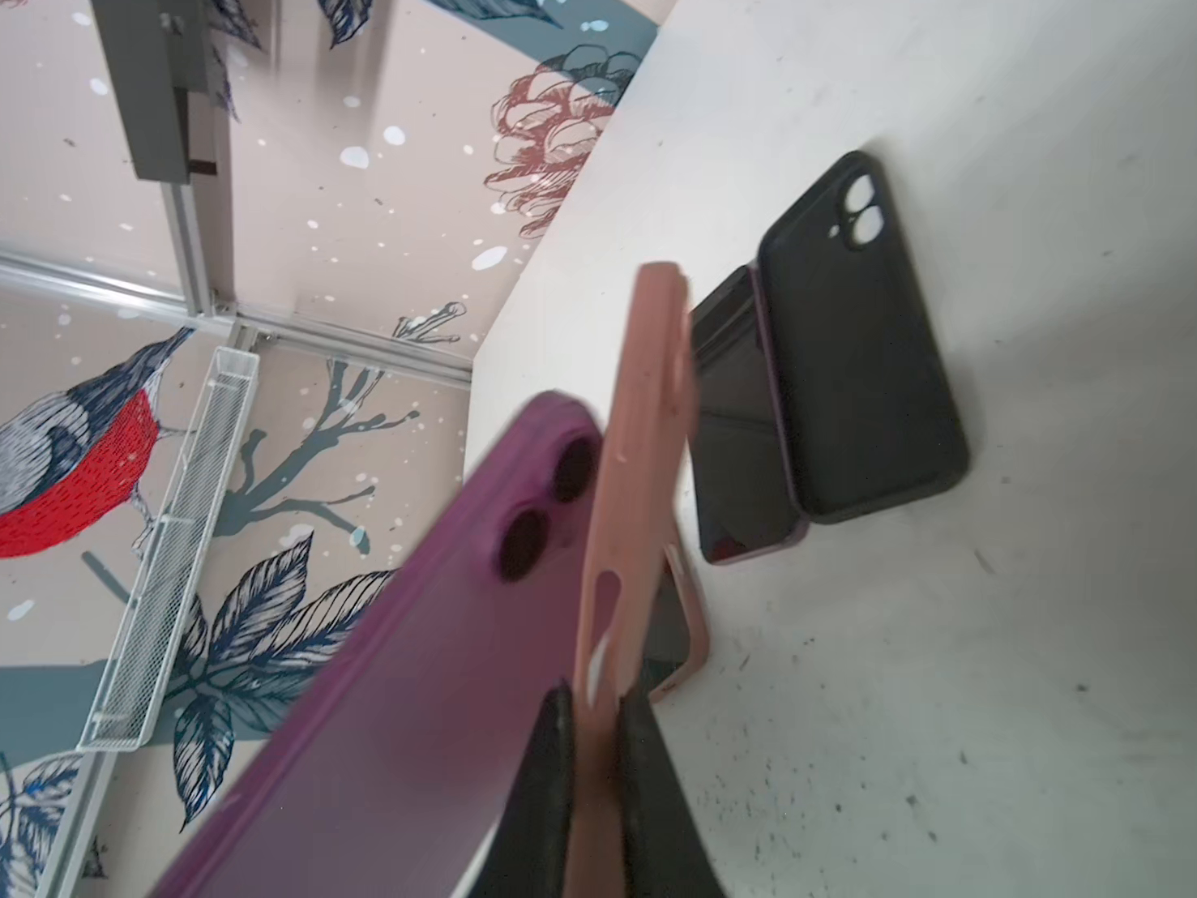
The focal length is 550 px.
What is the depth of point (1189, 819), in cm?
13.0
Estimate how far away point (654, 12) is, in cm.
50.3
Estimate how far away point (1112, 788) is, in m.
0.143
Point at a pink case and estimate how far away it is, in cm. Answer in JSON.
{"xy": [363, 808], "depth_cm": 10.2}
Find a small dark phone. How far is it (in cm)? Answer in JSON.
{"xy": [870, 420], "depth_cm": 22.4}
